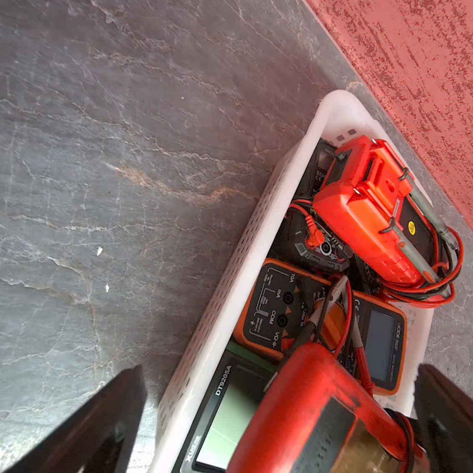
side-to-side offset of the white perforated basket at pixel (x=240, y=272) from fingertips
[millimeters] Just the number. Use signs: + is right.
-25
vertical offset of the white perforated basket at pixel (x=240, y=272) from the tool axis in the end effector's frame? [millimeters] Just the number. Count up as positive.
-25
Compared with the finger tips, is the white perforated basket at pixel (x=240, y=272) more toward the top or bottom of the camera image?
top
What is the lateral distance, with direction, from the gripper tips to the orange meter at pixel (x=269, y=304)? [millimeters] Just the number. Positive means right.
-7
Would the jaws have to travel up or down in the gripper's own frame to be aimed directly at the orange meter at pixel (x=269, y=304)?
down
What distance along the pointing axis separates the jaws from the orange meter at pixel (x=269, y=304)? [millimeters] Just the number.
125
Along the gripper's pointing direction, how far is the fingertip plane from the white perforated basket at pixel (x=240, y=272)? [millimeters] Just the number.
91
